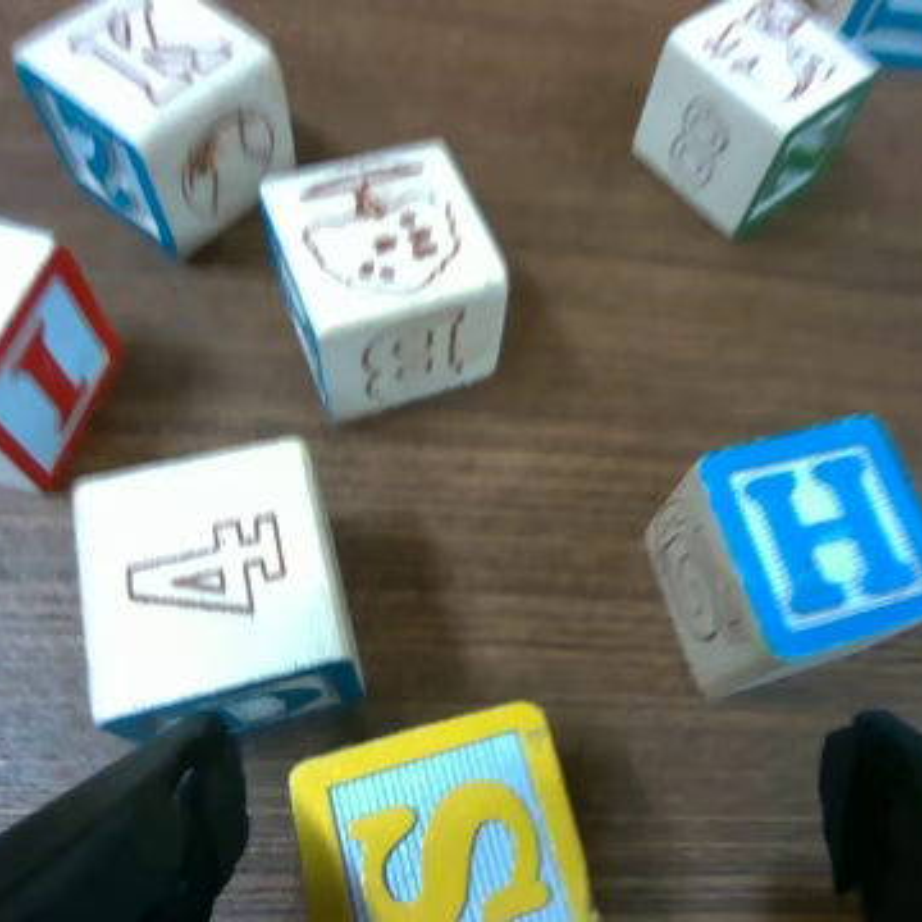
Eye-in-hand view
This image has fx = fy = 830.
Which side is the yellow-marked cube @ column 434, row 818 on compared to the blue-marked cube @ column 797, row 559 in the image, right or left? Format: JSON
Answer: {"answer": "left"}
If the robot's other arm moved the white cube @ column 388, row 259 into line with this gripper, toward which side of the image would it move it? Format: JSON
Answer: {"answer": "right"}
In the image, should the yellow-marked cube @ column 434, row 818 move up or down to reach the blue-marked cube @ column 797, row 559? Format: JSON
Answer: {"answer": "up"}
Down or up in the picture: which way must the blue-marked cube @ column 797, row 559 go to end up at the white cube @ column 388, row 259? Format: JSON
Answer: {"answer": "up"}
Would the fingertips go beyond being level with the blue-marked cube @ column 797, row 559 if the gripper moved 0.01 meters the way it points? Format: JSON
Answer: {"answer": false}
